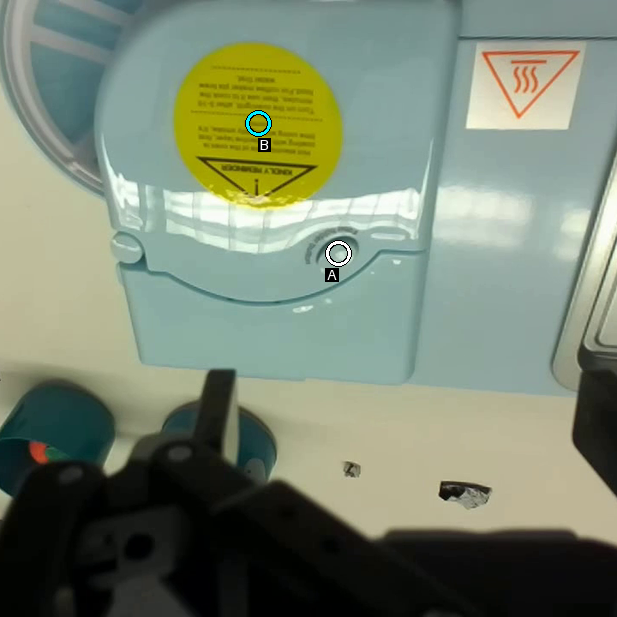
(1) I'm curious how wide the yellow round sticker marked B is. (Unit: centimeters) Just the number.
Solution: 6.5
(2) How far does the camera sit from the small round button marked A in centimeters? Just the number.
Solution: 26.2
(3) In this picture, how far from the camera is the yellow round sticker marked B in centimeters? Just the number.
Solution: 23.5
